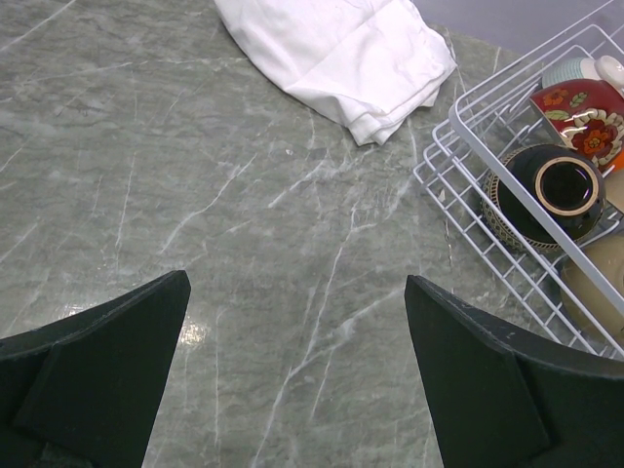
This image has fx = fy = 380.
1. Distance from camera: which is greater, the spot at pixel column 150, row 300 or the spot at pixel column 452, row 35?
the spot at pixel column 452, row 35
2. how far away is the spot at pixel column 515, row 39 from the camera in this shot
approx. 55.7 centimetres
3. Based on this photo, what's the distance between the spot at pixel column 452, row 35 and the spot at pixel column 62, row 289?
approx. 57.0 centimetres
4. Ranking the spot at pixel column 62, row 289 and the spot at pixel column 357, row 272 by distance from the camera, which comes out farther?
the spot at pixel column 357, row 272
5. Is the spot at pixel column 293, row 324 in excess of 68 centimetres from the lens? Write 1 for yes and 0 for no.
0
6. From the camera, how far is the spot at pixel column 262, row 194?
approx. 36.0 centimetres
7. Tell me the distance between the spot at pixel column 357, row 272 and the spot at pixel column 515, row 39.
approx. 46.0 centimetres
